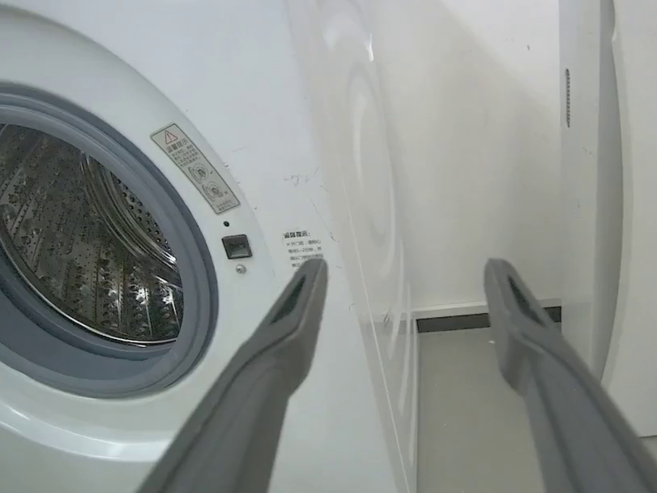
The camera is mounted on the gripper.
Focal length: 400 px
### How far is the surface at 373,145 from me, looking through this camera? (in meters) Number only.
0.564

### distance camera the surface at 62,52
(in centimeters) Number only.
33.8

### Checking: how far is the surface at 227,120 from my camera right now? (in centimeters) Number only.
31.2

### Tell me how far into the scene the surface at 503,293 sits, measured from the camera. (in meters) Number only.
0.092

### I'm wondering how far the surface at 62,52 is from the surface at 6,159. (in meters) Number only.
0.411

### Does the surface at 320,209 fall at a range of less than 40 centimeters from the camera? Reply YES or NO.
YES

